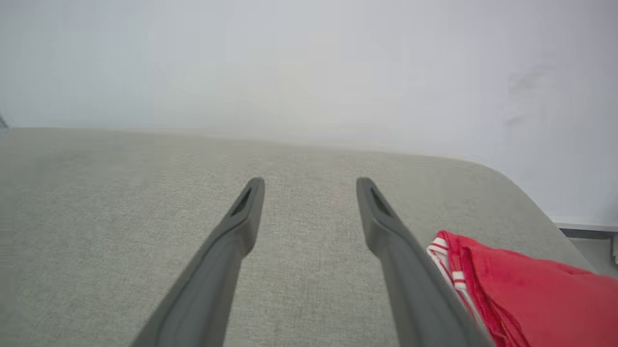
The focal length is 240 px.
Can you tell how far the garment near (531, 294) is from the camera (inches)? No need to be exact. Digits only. 7
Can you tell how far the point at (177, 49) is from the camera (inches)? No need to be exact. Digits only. 20
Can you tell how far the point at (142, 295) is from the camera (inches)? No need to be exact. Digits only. 8
